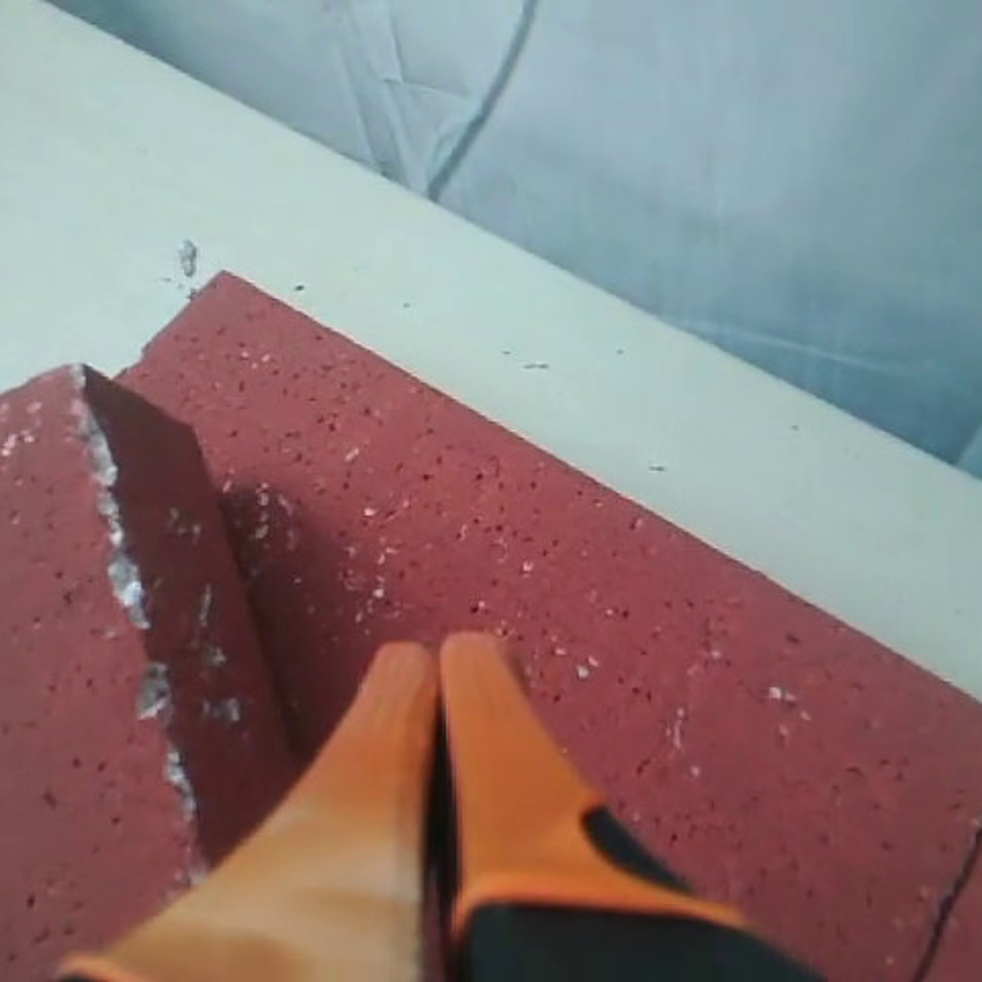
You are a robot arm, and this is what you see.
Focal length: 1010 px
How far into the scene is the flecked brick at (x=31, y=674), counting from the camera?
Approximately 179 mm.
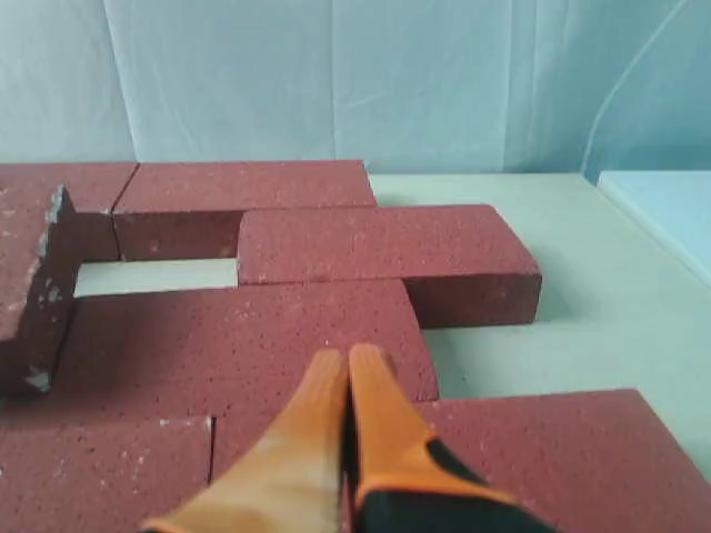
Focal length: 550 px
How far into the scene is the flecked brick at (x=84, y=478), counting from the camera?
Approximately 255 mm.
